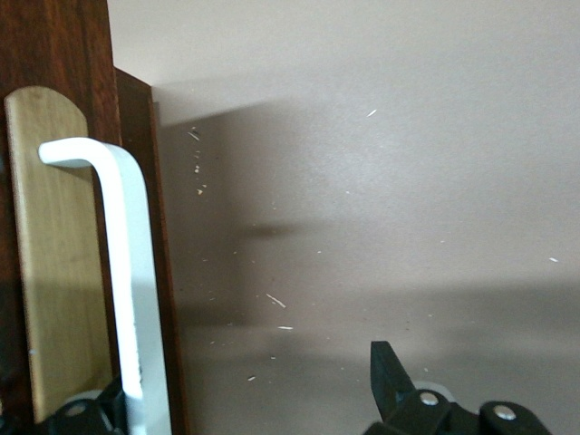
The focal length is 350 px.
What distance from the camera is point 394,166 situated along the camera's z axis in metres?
0.23

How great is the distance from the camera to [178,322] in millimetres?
291

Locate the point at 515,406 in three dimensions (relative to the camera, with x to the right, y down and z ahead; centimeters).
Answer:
(6.1, 5.1, 9.6)

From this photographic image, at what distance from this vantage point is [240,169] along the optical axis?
0.882 ft

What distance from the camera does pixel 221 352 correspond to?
0.28 metres

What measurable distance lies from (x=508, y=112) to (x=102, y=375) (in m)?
0.25

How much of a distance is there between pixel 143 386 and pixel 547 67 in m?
0.26

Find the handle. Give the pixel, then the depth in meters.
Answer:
(128, 272), 0.113 meters

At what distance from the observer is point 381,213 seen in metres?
0.24

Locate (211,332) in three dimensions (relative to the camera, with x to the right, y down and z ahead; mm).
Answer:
(-65, 89, 281)

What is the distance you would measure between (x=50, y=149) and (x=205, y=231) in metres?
0.16

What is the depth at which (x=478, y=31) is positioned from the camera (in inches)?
8.52

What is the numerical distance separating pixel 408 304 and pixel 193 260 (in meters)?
0.17

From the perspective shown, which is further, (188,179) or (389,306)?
(188,179)

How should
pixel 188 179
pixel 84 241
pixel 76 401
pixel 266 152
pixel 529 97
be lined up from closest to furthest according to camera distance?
pixel 76 401 < pixel 84 241 < pixel 529 97 < pixel 266 152 < pixel 188 179

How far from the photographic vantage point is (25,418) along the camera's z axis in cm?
9.7

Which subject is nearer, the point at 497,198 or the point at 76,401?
the point at 76,401

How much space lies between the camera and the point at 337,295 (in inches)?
9.80
